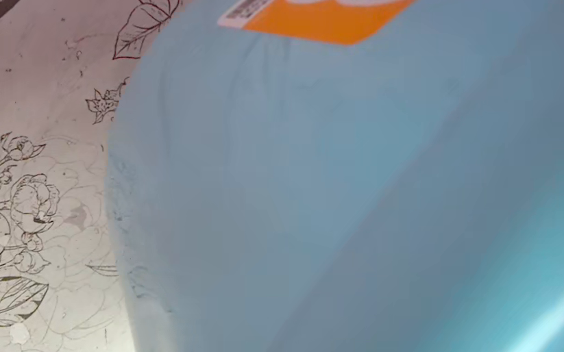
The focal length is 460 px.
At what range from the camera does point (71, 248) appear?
0.256 meters

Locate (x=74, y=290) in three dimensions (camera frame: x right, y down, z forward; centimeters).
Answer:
(-12.3, 6.3, 25.7)

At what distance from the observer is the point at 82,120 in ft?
0.832

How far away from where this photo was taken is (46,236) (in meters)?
0.252

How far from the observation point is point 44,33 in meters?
0.245

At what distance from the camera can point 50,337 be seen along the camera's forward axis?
255 millimetres

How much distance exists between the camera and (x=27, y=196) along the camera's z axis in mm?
247

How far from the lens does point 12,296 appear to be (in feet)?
0.814

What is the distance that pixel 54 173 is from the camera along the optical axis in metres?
0.251

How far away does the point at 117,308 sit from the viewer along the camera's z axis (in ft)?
0.869

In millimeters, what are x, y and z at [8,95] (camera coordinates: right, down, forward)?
(-158, -43, 242)
